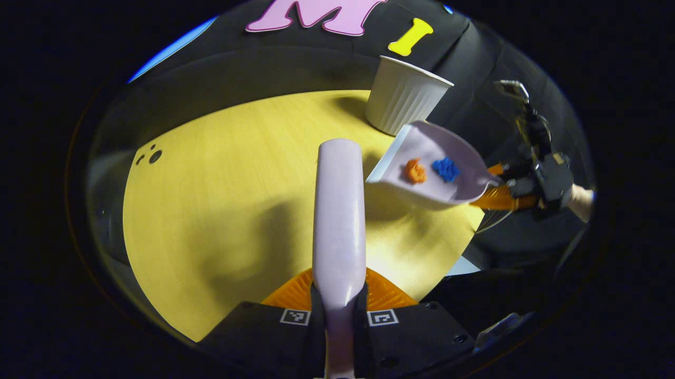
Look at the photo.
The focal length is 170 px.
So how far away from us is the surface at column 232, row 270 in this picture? 192 mm
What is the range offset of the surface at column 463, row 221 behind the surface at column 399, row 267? 73 mm
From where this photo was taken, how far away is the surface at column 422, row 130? 275 mm
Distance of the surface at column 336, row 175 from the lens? 127 mm
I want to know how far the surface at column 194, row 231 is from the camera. 200 mm
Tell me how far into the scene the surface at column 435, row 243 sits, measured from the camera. 270 mm
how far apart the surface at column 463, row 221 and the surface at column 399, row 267 216 mm
